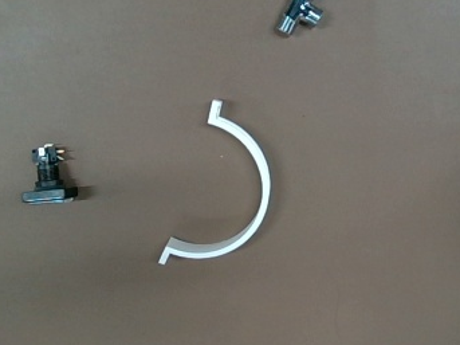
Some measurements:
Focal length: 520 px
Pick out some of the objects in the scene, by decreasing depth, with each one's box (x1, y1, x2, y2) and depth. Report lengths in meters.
white curved plastic part: [158, 99, 271, 264], 0.589 m
black metal connector: [21, 144, 78, 204], 0.572 m

